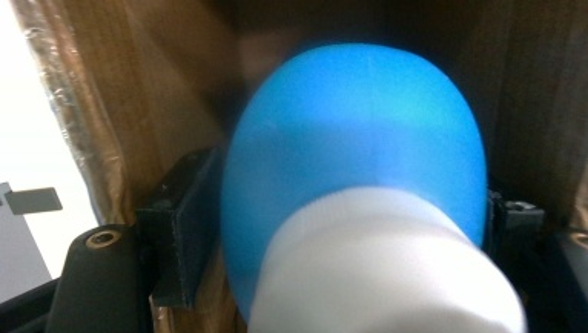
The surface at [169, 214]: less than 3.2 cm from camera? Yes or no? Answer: No
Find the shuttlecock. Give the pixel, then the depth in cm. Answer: There isn't a shuttlecock in this view.
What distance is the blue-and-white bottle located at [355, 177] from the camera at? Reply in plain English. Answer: In camera coordinates, the blue-and-white bottle located at [355, 177] has a depth of 6.8 cm.
